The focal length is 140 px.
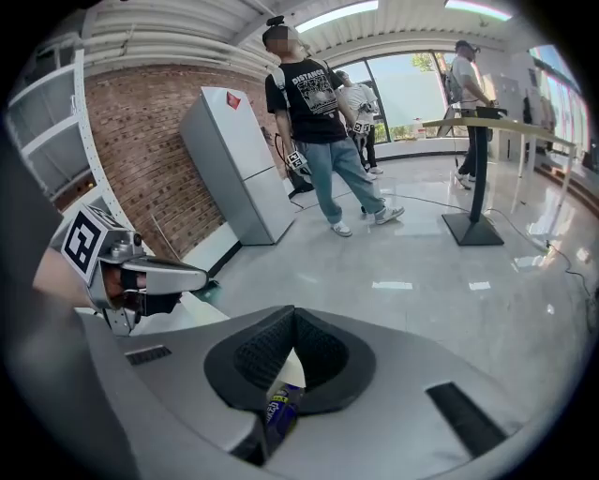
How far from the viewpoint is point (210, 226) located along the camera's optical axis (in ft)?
4.41

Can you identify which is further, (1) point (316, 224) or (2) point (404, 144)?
(2) point (404, 144)

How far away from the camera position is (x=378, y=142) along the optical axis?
275.5 cm

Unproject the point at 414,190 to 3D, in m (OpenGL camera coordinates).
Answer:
(1.309, 0.554, -1.297)

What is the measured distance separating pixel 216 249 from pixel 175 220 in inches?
19.60

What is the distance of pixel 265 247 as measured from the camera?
1431 millimetres

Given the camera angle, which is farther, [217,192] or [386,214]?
[217,192]

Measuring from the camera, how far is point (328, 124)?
68.0 cm

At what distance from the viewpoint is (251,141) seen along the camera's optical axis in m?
1.05

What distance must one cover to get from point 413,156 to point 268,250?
3.75 m

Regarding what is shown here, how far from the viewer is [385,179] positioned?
1.84 metres

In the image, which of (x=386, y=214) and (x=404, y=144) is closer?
(x=386, y=214)

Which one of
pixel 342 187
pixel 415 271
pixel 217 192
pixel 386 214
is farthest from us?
pixel 342 187

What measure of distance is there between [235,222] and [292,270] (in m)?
0.82

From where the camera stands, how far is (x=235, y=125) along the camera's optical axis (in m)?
0.89

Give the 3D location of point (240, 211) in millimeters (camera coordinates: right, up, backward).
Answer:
(-552, 268, -1246)

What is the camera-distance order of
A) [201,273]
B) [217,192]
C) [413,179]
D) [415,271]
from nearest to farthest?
1. [201,273]
2. [415,271]
3. [217,192]
4. [413,179]

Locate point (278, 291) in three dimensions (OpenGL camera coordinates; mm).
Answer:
(-136, -339, -899)

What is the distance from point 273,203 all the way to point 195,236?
843 mm

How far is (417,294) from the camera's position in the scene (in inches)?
21.38

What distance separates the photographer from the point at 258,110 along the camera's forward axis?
1.82m

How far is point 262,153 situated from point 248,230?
2.494ft

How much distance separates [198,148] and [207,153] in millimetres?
134
